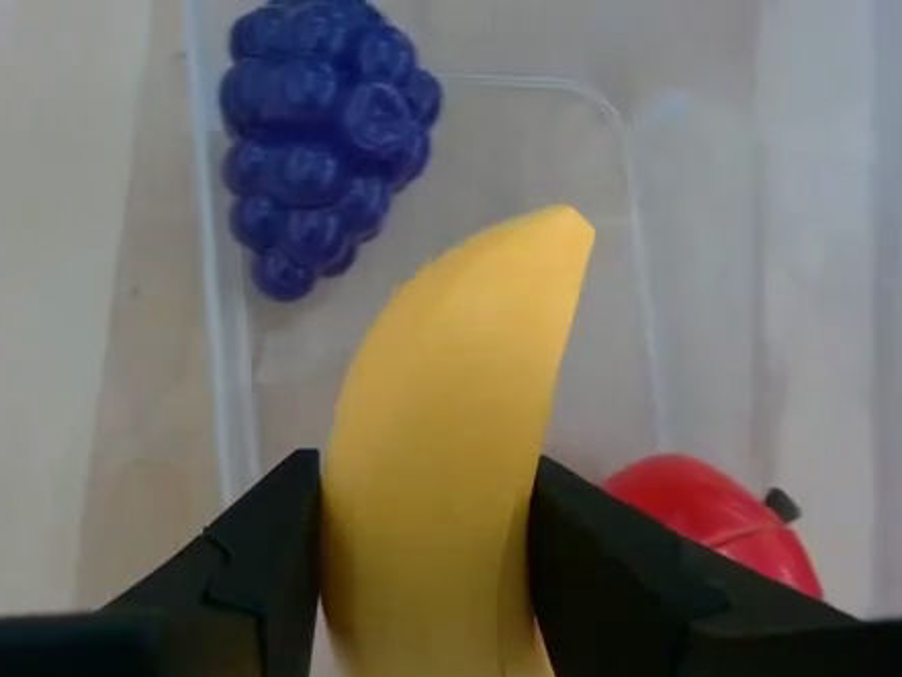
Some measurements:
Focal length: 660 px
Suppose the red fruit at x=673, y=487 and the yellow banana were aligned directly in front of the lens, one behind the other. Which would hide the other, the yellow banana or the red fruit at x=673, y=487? the yellow banana
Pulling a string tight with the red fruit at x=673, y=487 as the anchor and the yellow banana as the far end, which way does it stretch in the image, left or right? left
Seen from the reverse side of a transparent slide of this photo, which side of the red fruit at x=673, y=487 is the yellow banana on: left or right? right
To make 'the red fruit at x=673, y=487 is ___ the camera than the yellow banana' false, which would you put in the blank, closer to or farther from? closer to
